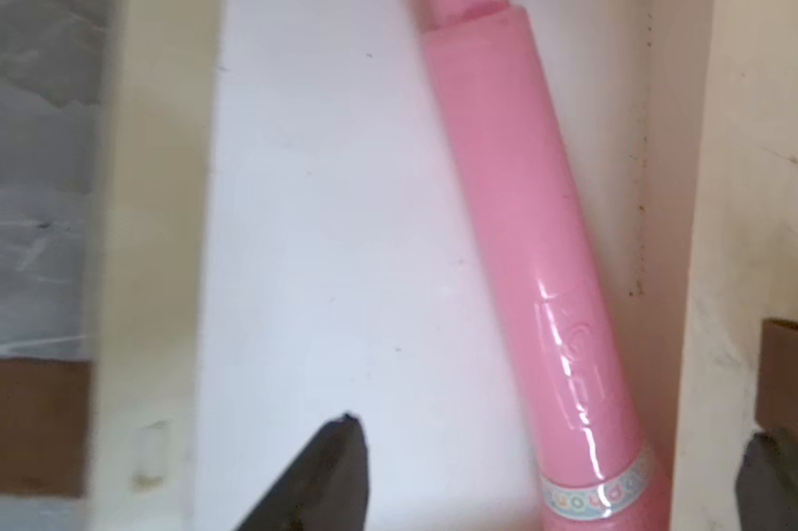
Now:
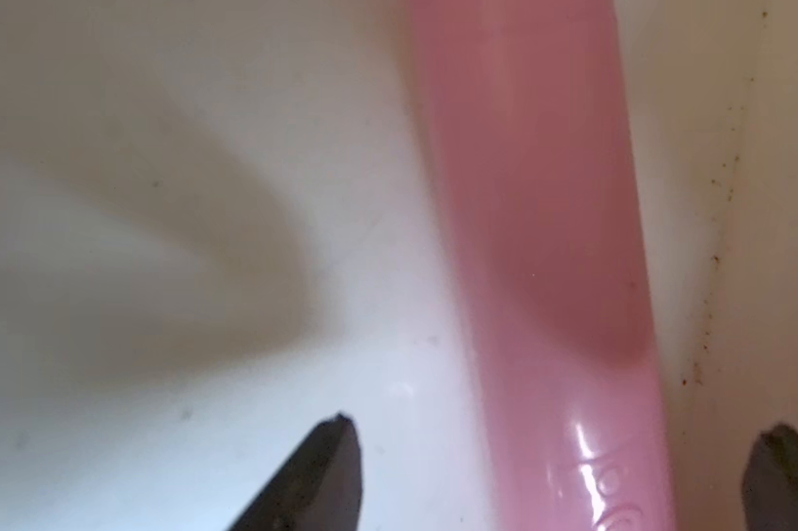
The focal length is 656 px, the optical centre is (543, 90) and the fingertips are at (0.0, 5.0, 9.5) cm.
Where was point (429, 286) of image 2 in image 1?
[457, 228]
